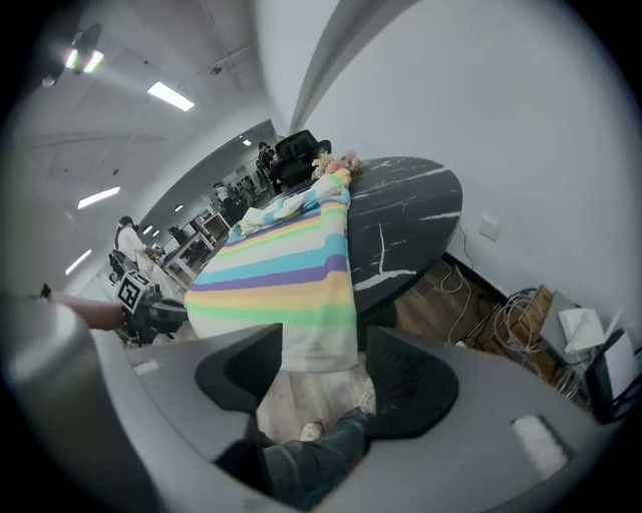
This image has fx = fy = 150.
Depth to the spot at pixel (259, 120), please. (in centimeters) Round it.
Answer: I'd say 286 centimeters.
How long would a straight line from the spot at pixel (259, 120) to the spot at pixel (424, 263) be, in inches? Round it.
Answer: Just about 179 inches.
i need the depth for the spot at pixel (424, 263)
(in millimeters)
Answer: 125 millimeters.
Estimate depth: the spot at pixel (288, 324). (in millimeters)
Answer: 134 millimeters or so.
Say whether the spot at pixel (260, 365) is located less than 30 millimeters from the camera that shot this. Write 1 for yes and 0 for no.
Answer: 0
